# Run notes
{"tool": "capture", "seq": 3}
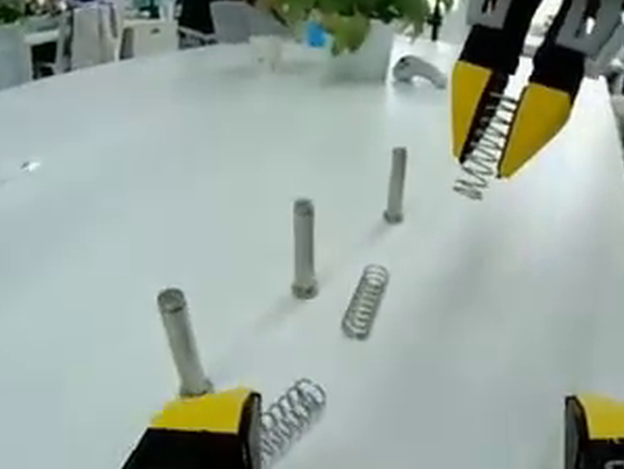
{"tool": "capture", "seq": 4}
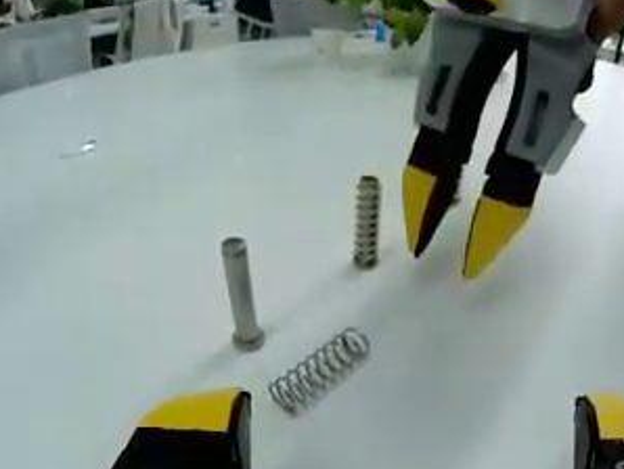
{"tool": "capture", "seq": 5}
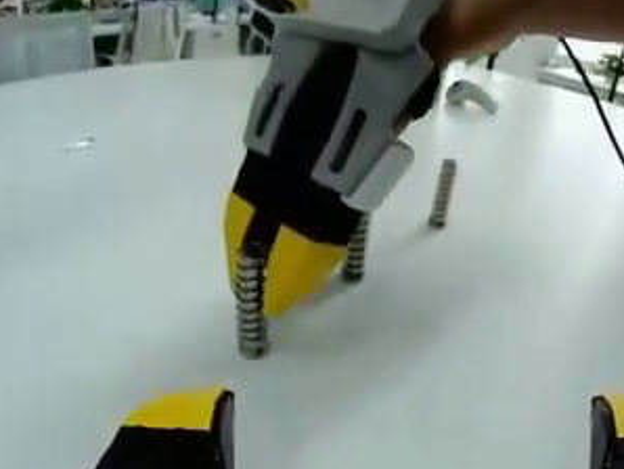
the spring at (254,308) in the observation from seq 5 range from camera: 0.204 m
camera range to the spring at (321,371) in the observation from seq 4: 0.202 m
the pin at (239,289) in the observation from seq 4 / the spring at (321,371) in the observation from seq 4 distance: 0.053 m
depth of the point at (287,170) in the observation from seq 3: 0.430 m
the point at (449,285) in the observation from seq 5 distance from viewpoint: 0.285 m
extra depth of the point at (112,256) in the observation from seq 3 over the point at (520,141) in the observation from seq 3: 0.115 m
